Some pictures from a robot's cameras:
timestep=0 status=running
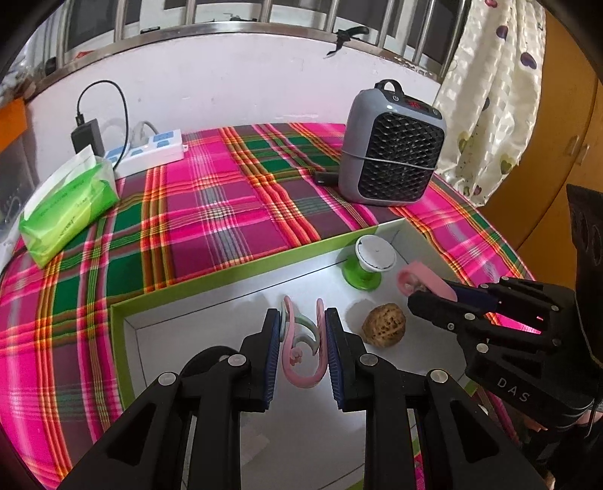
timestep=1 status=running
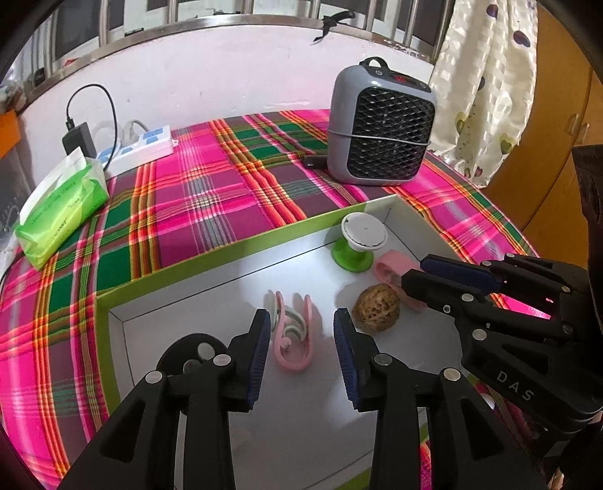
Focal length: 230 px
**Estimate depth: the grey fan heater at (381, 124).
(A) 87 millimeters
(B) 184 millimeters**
(B)

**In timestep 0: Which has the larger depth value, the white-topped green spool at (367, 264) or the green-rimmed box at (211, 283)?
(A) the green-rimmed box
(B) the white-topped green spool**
(B)

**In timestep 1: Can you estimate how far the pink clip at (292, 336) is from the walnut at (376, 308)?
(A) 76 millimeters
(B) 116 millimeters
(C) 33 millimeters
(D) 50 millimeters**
(D)

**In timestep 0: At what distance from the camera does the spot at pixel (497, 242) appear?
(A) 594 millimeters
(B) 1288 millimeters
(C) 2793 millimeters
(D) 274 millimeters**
(D)

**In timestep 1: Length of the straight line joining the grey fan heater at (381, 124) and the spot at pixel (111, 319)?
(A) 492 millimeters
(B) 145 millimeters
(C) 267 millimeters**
(C)

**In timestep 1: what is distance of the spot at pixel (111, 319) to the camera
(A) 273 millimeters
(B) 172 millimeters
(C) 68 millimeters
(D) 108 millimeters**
(D)

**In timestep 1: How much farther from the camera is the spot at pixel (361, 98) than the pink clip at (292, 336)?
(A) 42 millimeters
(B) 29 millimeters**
(A)

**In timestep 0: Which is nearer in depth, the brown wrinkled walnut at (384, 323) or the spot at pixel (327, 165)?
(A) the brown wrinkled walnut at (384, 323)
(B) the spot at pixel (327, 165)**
(A)

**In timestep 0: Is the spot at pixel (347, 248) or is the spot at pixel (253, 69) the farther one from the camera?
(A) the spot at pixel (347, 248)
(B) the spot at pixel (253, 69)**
(B)

